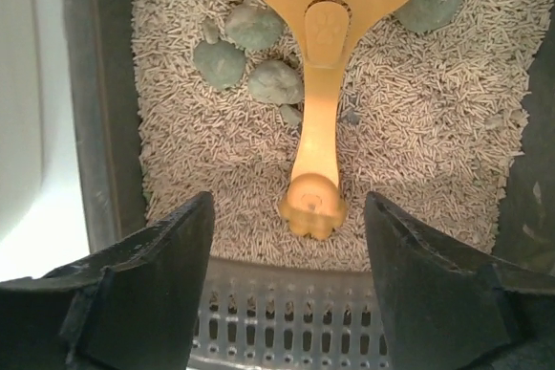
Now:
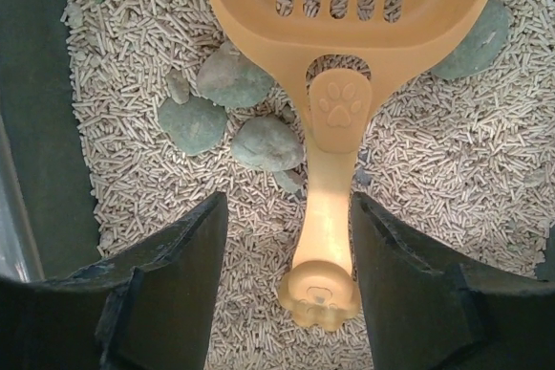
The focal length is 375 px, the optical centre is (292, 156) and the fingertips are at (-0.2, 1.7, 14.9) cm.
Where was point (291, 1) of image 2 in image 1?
out of view
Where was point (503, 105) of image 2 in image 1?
[466, 58]
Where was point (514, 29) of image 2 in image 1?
out of view
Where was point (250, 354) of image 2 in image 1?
[254, 258]
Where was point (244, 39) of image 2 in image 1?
out of view
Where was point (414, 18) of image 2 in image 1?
out of view
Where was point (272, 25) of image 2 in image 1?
out of view
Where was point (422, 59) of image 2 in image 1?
[391, 2]
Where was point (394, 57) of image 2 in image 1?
[369, 1]
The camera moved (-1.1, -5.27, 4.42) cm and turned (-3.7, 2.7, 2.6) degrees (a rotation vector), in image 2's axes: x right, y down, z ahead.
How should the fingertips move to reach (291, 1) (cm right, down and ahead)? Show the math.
Match in image 1: out of view, so can't triangulate
Depth ≈ 15.3 cm
Right of the camera = (x - centre x) * depth / focal length = (291 - 292) * 15.3 / 375 = 0.0 cm
Down from the camera = (y - centre y) * depth / focal length = (1 - 156) * 15.3 / 375 = -6.3 cm
Offset = (right, down, depth) - fingertips = (0.0, -6.3, 15.3) - (-0.2, 1.7, 14.9) = (0.2, -8.0, 0.4) cm
Between the fingers? no
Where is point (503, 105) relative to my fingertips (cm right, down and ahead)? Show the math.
Match in image 1: (466, 58)
Lens distortion: small
Without the rotation = (466, 58) rotated by (3.7, -2.7, -2.6) degrees = (443, 26)
Shift in y = 26 - 105 = -79 px
Pixels from centre = 26 - 156 = -130 px
Depth = (focal length * move down - pixels from centre * move ahead) / shift = (375 * (-5.27) - (-130) * 4.42) / (-79) = (-1976.25 - (-574.6)) / (-79) = -1401.65 / (-79) = 17.7 cm
Right of the camera = (x - centre x) * depth / focal length = (503 - 292) * 17.7 / 375 = 10.0 cm
Down from the camera = (y - centre y) * depth / focal length = (105 - 156) * 17.7 / 375 = -2.4 cm
Offset = (right, down, depth) - fingertips = (10.0, -2.4, 17.7) - (-0.2, 1.7, 14.9) = (10.2, -4.1, 2.8) cm
Between the fingers? no
